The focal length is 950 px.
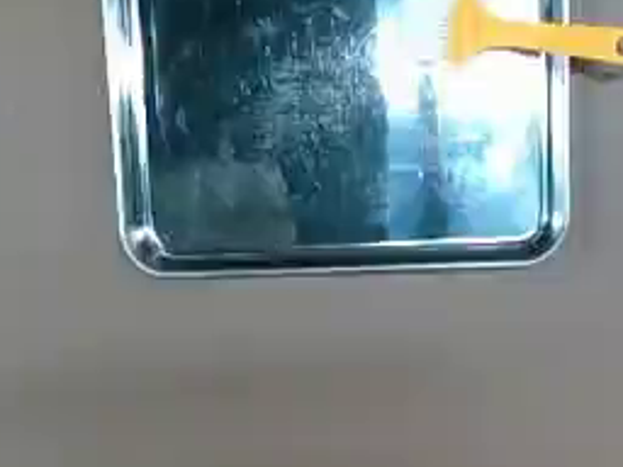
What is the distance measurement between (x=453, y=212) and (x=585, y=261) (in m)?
0.084

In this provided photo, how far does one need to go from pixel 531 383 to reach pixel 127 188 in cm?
27.0

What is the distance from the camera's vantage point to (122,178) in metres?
0.568

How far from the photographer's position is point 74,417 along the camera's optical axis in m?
0.603

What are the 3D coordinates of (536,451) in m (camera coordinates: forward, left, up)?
(0.566, -0.139, -0.135)

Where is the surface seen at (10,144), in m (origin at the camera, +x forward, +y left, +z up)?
(0.597, 0.183, 0.053)

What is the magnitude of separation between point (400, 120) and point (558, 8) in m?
0.109

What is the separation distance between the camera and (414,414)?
575 mm

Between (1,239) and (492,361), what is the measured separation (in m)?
0.314

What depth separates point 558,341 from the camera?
0.561 meters

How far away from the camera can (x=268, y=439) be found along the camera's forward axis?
588 mm

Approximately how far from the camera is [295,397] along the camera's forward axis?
1.915 feet

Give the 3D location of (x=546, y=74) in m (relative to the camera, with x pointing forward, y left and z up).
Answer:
(0.550, -0.137, 0.092)

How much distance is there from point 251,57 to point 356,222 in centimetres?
11.5

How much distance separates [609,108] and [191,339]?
28.8cm

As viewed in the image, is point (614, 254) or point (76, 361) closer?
point (614, 254)

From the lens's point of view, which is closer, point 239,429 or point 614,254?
point 614,254

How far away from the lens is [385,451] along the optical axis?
1.897 ft

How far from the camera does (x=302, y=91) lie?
1.878ft

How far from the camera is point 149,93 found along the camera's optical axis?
58.1 cm
